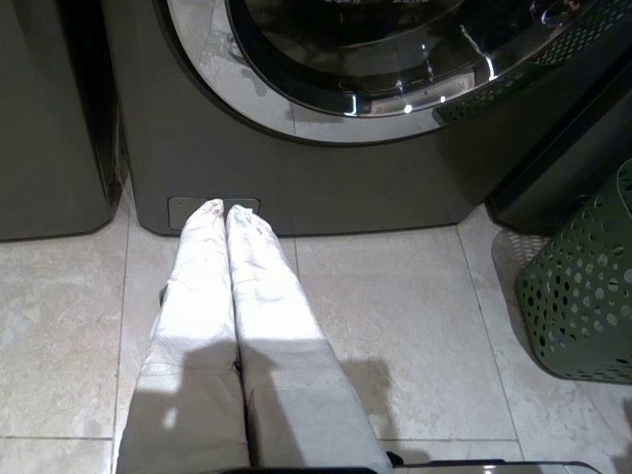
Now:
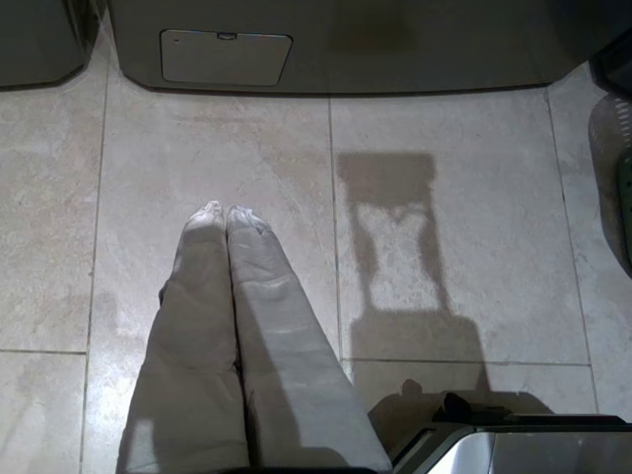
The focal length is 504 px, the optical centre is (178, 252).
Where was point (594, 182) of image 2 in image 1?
[501, 294]
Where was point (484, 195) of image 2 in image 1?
[418, 306]
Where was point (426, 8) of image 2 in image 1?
[348, 180]
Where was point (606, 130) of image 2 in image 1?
[505, 255]
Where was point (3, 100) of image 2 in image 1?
[51, 244]
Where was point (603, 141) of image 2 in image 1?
[504, 264]
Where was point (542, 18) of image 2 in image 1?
[431, 183]
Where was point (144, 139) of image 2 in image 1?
[156, 271]
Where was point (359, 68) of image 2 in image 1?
[311, 217]
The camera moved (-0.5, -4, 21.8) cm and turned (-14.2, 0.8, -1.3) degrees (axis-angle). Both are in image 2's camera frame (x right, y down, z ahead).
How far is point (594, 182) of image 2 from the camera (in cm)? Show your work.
Same point in image 1: (501, 294)
Lens distortion: small
Corrected for the turn = (501, 294) rotated by (14.2, -0.8, 1.3) degrees = (494, 176)
Shift in x = 494 - 594 = -100 px
Pixels from centre = 494 - 178 = 316 px
Depth = (focal length · move right - pixels from centre · move ahead) / shift = (504 · (-0.5) - 316 · 21.8) / (-100) = (-252 - 6888.8) / (-100) = -7140.8 / (-100) = 71.4 cm
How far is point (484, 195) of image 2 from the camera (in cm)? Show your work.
Same point in image 1: (418, 306)
Lens distortion: small
Corrected for the turn = (418, 306) rotated by (14.2, -0.8, 1.3) degrees = (410, 186)
Shift in x = 410 - 484 = -74 px
Pixels from centre = 410 - 178 = 232 px
Depth = (focal length · move right - pixels from centre · move ahead) / shift = (504 · (-0.5) - 232 · 21.8) / (-74) = (-252 - 5057.6) / (-74) = -5309.6 / (-74) = 71.8 cm
